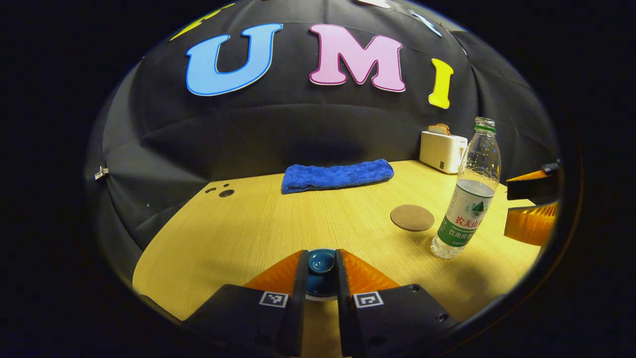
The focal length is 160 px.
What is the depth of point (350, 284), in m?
0.09
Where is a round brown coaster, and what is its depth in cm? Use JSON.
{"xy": [412, 218], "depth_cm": 27.1}
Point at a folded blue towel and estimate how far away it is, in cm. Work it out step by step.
Location: (338, 175)
Edges: (282, 180), (393, 169)
Span in the image = √((393 − 282)² + (180 − 169)²) = 112 px
Actual span ≈ 33.3 cm
Depth = focal length × actual span / span in the image = 160 × 33.3 / 112 = 47.6 cm
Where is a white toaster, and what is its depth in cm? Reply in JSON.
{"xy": [442, 149], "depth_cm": 45.0}
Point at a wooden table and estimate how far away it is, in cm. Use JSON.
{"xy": [258, 223], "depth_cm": 30.7}
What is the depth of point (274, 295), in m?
0.07
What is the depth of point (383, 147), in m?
0.56
